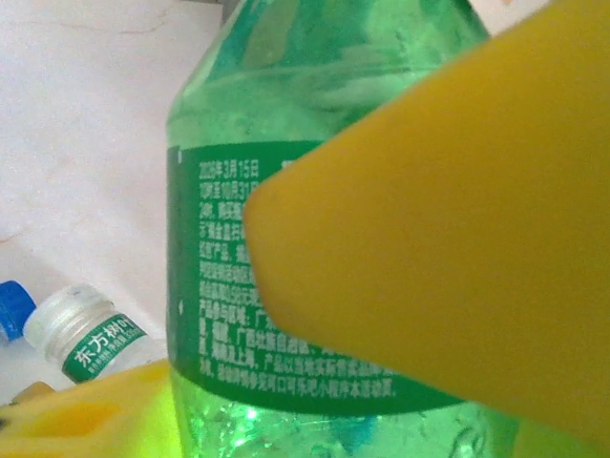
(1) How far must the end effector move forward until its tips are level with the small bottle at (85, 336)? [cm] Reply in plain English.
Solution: For the fingertips to be even with the small bottle at (85, 336), the arm must advance 9.0 cm.
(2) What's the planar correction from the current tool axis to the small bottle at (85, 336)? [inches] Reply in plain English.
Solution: Aligning the claw with the small bottle at (85, 336) in gripper coordinates takes 5.1 in left and 2.8 in down.
